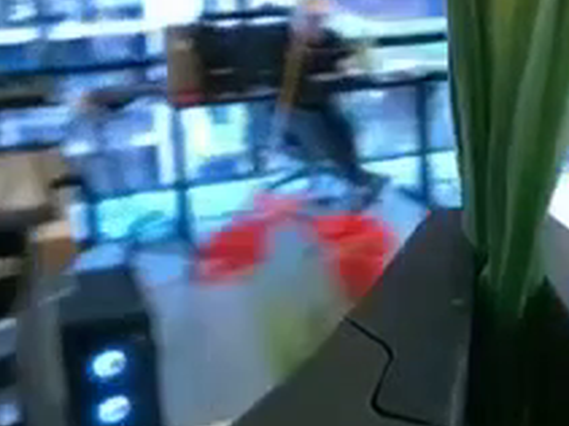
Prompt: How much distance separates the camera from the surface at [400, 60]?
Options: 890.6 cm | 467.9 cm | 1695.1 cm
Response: 467.9 cm

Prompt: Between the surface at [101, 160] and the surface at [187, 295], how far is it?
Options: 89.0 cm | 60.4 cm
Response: 89.0 cm

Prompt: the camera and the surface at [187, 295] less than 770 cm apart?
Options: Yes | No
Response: Yes

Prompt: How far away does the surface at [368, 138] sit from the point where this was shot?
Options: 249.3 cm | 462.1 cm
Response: 462.1 cm

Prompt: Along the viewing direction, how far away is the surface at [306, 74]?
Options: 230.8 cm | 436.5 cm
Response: 436.5 cm

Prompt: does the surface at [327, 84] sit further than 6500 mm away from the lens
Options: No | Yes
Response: No

